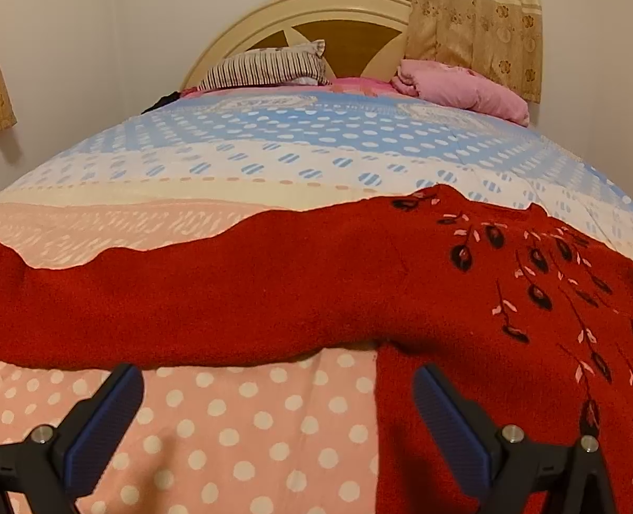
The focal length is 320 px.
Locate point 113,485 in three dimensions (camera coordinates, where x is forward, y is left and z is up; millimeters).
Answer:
(98, 90, -106)

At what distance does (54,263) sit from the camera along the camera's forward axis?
0.236 meters

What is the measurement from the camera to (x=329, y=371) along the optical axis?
16.8cm

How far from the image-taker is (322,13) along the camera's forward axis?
135.0cm

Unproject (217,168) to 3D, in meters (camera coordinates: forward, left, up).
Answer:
(0.405, 0.130, 0.120)

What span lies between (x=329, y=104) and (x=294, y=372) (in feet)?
2.870

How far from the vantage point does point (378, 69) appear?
59.04 inches

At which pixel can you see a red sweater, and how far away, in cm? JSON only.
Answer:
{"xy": [469, 282], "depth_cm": 22.1}

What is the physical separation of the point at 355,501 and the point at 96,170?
577 mm

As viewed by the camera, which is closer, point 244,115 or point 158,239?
point 158,239

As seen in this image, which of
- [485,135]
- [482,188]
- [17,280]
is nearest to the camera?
[17,280]

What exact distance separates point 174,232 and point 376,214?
192 millimetres

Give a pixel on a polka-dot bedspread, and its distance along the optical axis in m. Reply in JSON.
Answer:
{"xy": [232, 440], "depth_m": 0.129}

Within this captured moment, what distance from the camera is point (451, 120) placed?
83.4 cm

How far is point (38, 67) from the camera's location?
94.9cm

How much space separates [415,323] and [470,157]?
0.478 meters

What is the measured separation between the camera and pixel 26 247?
0.253 metres

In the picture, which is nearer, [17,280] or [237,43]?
[17,280]

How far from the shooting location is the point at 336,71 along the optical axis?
5.063ft
